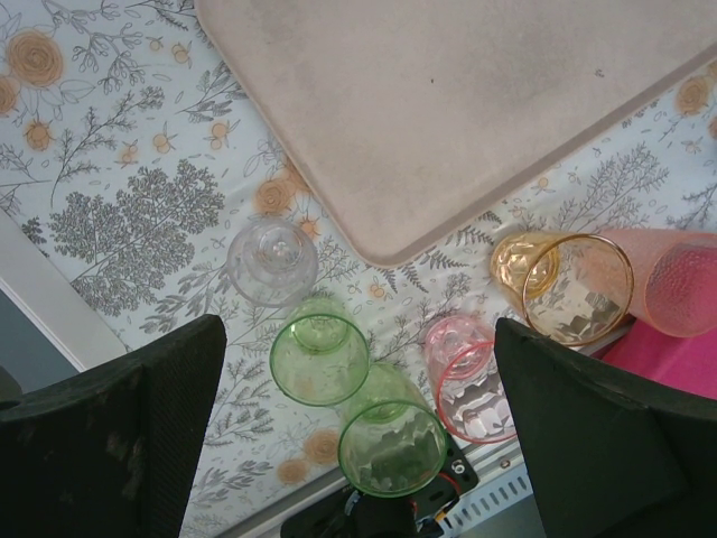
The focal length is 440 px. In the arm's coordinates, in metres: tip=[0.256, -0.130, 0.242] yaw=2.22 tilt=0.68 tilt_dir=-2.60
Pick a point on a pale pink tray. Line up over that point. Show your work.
Pale pink tray: at (415, 111)
Where the gripper would land: (339, 238)
Offset right in the image ≈ 0.062 m
Offset up in the image ≈ 0.103 m
Image right, in the arm's axes = (cos(yaw), sin(yaw)) = (cos(2.22), sin(2.22)) = (-0.605, 0.797)
Image up, in the arm's axes = (-sin(yaw), cos(yaw)) = (-0.797, -0.605)
Move = offset right × image right + offset up × image up = 0.062 × (-0.605, 0.797) + 0.103 × (-0.797, -0.605) = (-0.120, -0.013) m
Goal = tip + move = (0.256, -0.130) + (-0.120, -0.013) = (0.136, -0.143) m
Length of the move = √((-0.120)² + (-0.013)²) = 0.121 m
Lined up before the move (within 0.02 m)? 0.121 ≥ 0.02, so no
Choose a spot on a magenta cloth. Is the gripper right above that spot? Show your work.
Magenta cloth: at (680, 363)
Where the gripper would land: (339, 238)
Offset right in the image ≈ 0.291 m
Offset up in the image ≈ -0.108 m
Image right, in the arm's axes = (cos(yaw), sin(yaw)) = (cos(2.22), sin(2.22)) = (-0.605, 0.797)
Image up, in the arm's axes = (-sin(yaw), cos(yaw)) = (-0.797, -0.605)
Move = offset right × image right + offset up × image up = 0.291 × (-0.605, 0.797) + (-0.108) × (-0.797, -0.605) = (-0.090, 0.297) m
Goal = tip + move = (0.256, -0.130) + (-0.090, 0.297) = (0.166, 0.167) m
Length of the move = √((-0.090)² + 0.297²) = 0.310 m
Lined up (within 0.02 m)? 0.310 ≥ 0.02, so no
